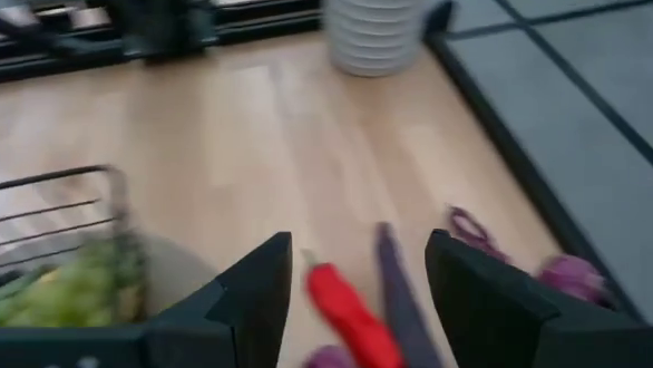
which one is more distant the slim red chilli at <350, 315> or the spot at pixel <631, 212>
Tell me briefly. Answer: It would be the spot at pixel <631, 212>.
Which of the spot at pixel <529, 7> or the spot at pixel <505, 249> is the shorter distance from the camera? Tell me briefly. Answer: The spot at pixel <505, 249> is in front.
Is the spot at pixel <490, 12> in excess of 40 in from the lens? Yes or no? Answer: yes
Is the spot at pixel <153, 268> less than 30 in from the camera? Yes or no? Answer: yes
